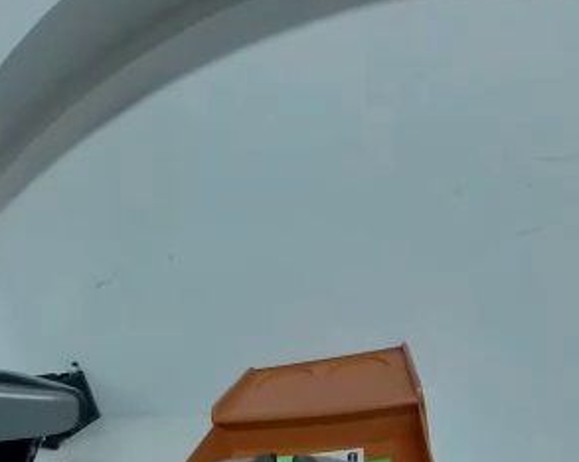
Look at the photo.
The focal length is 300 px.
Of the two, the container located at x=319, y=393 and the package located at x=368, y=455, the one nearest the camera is the package.
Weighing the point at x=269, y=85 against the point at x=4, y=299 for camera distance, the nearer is the point at x=269, y=85.
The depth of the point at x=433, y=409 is 0.424 m.
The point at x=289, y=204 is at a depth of 0.518 m.
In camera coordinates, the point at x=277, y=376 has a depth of 0.453 m.
